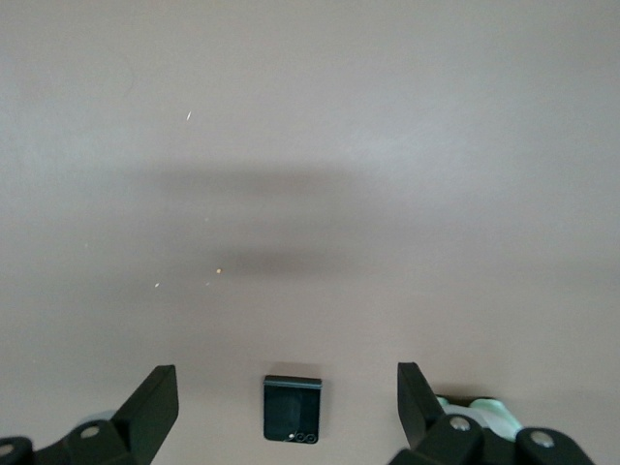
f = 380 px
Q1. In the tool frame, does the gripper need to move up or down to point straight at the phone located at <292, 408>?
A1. The gripper should go down.

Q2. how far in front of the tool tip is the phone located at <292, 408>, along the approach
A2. The phone located at <292, 408> is 0.274 m ahead.

